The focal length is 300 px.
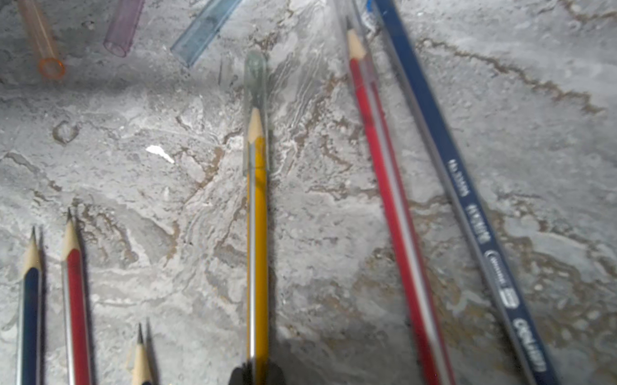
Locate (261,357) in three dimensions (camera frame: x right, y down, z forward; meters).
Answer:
(-0.015, 0.048, 0.090)

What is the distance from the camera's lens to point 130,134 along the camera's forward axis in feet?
0.393

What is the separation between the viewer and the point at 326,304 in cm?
9.7

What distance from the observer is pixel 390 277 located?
0.323 feet

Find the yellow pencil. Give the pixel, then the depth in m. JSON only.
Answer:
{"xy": [257, 231], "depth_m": 0.102}

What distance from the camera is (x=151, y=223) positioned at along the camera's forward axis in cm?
10.9

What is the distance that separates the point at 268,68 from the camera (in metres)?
0.122

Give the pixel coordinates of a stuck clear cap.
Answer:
(255, 90)

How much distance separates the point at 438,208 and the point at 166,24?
13.2 centimetres

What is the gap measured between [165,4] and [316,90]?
0.083 m

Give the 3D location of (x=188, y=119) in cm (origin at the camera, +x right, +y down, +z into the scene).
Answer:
(-4.9, -2.8, 11.9)

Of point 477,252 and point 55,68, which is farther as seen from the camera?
point 55,68

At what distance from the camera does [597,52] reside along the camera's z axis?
11.4 cm

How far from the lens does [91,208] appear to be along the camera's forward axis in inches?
4.42

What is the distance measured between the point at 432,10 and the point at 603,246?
88 millimetres

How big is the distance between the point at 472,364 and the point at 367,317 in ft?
0.098

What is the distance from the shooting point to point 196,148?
11.6 centimetres

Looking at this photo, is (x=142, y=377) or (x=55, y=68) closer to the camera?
(x=142, y=377)
